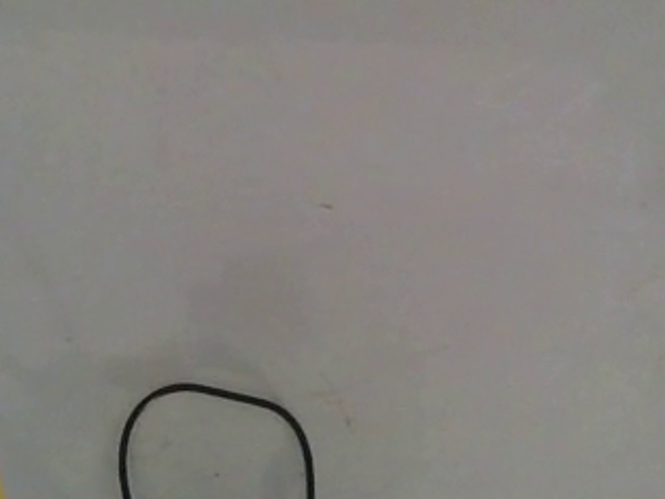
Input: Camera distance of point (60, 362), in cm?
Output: 20.3 centimeters
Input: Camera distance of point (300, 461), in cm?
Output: 20.7 centimeters
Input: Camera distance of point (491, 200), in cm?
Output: 21.6 centimeters
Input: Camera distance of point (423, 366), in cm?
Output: 21.2 centimeters
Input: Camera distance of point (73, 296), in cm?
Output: 20.4 centimeters
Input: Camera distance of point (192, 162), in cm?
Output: 20.9 centimeters
